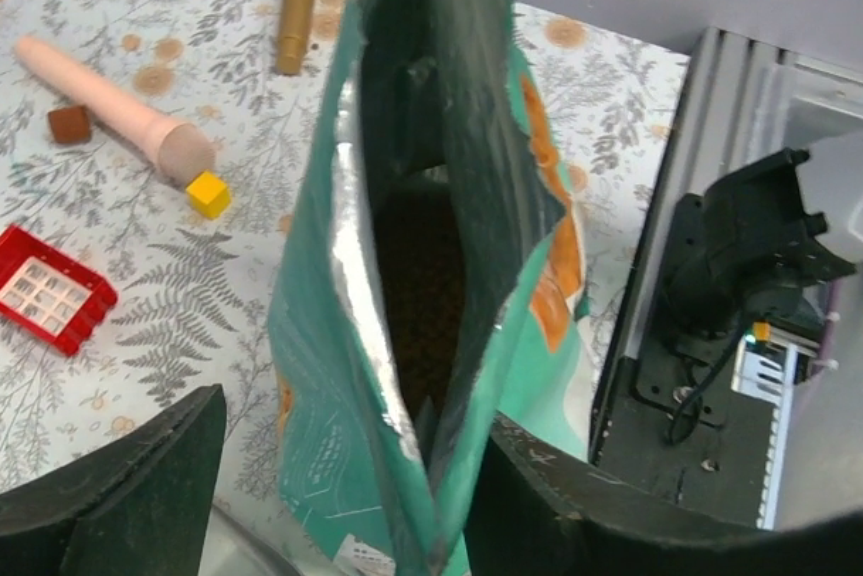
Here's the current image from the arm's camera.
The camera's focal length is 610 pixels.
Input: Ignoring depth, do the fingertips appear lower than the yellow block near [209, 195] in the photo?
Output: yep
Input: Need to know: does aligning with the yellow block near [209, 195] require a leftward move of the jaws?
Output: yep
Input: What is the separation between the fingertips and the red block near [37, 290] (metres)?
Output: about 0.428 metres
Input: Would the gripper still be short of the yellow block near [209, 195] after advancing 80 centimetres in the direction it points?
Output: nope
